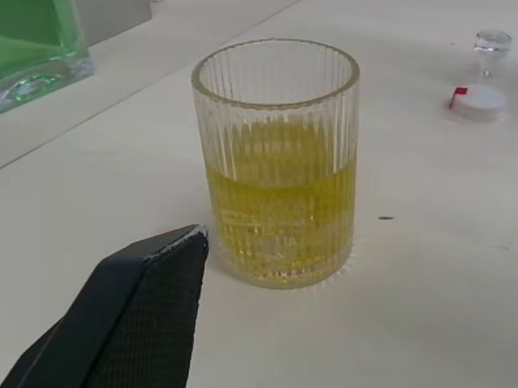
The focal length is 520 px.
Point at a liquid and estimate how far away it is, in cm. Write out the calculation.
Pixel: (281, 206)
Edge pixels: (213, 204), (353, 204)
Span in pixels = 353 - 213 = 140 px
Real span ~ 6.4 cm
Distance = focal length * real span / span in pixels = 520 * 6.4 / 140 = 23.8 cm
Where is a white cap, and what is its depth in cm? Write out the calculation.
Pixel: (480, 101)
Edge pixels: (454, 95), (504, 108)
Span in pixels = sqrt((504 - 454)**2 + (108 - 95)**2) = 52 px
Real span ~ 3.7 cm
Distance = focal length * real span / span in pixels = 520 * 3.7 / 52 = 37.0 cm
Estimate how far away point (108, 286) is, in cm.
7.1
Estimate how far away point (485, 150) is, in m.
0.340
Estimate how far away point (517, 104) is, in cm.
39.1
